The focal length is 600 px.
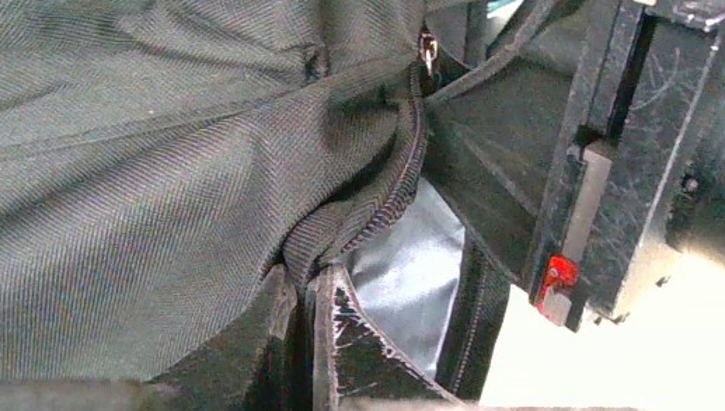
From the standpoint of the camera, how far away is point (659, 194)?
0.11 meters

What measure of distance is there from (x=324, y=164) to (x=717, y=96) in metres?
0.10

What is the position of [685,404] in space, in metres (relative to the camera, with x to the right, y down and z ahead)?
(0.154, 0.095, 0.294)

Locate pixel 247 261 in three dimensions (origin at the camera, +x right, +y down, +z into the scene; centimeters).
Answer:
(-3.6, 1.7, 18.8)

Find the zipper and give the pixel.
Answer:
[411,166]

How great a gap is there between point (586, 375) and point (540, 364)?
24 mm

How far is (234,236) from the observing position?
185mm

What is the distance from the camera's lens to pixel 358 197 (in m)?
0.17

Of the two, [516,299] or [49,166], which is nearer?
[49,166]

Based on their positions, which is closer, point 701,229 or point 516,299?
point 701,229

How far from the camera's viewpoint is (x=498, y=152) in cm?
16.9

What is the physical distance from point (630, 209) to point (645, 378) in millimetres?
204

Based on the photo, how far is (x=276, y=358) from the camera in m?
0.09

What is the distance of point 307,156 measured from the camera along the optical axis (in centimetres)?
17.2

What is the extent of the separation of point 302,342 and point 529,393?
0.645 ft

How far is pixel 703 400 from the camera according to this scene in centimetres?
29.6

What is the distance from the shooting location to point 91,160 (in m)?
0.17

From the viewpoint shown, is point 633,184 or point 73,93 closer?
point 633,184
